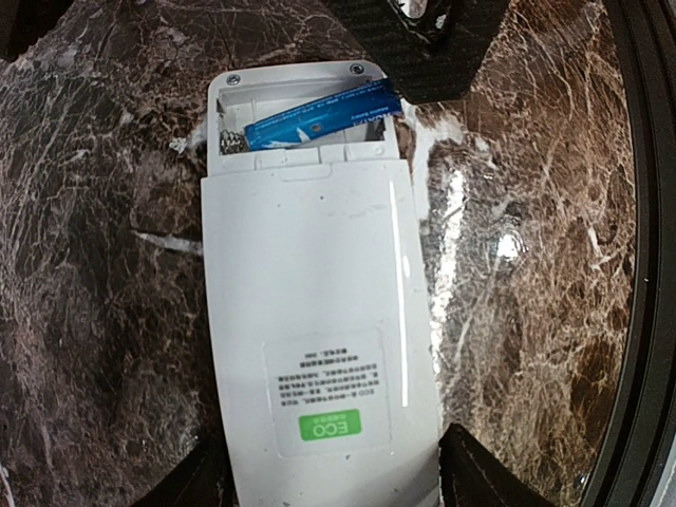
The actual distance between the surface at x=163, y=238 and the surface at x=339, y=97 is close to 0.07 meters.
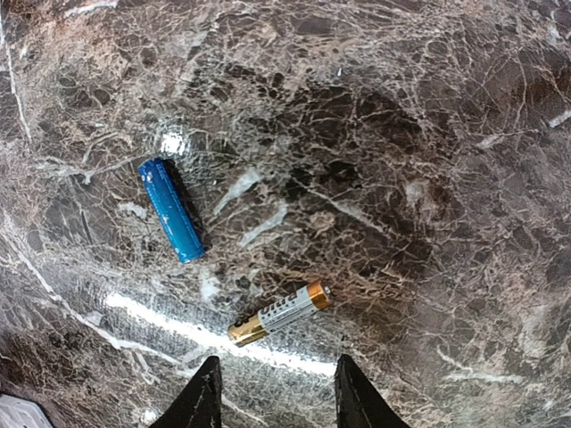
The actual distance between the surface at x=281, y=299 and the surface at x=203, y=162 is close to 0.06 meters.
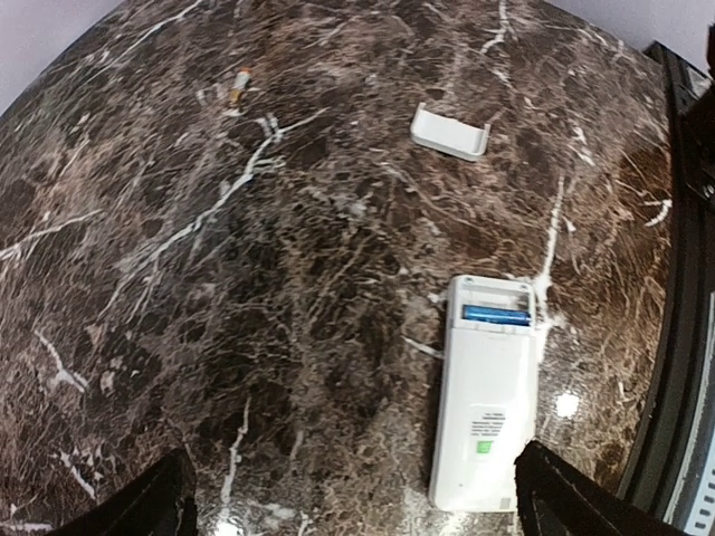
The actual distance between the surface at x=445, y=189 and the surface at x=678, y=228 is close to 0.23 meters.
